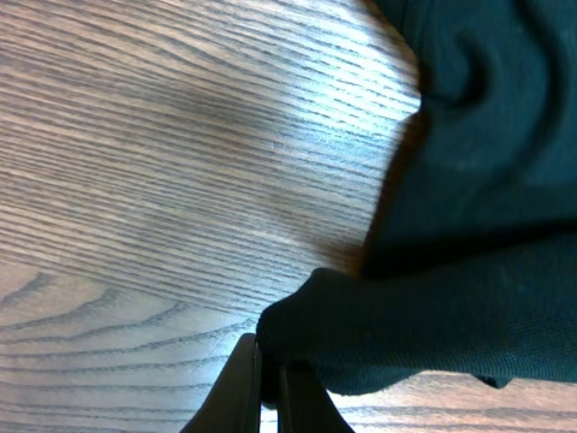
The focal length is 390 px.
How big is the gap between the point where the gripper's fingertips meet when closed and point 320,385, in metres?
0.028

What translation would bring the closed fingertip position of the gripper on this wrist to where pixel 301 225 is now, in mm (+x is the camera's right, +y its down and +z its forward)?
(10, -30, 75)

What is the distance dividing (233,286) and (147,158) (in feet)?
0.219

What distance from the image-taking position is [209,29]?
15.2 centimetres

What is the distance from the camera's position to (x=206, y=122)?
0.159m

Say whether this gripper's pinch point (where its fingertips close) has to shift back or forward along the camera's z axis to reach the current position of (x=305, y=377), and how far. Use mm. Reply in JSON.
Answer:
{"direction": "back", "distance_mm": 24}

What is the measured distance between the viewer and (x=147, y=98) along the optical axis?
0.156m

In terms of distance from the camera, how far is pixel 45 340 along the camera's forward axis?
0.571ft

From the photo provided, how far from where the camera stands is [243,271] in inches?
6.79

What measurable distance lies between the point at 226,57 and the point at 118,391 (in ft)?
0.522

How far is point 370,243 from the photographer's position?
0.173 metres

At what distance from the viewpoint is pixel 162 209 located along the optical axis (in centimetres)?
16.5

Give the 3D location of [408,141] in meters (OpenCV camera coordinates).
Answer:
(0.050, -0.031, 0.165)

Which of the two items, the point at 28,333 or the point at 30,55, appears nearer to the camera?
the point at 30,55

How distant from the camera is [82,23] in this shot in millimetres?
149

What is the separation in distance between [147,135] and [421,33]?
0.116 metres

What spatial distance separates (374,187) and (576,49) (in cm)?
9.3

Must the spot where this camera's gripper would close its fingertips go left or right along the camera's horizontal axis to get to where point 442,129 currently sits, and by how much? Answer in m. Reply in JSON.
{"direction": "right", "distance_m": 0.067}

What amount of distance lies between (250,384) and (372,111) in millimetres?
125

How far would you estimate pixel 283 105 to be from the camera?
15.9 centimetres

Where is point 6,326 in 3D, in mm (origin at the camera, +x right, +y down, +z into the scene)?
(-129, 50, 172)

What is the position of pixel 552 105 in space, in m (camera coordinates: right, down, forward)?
(0.108, -0.045, 0.162)

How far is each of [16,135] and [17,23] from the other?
4.3 centimetres
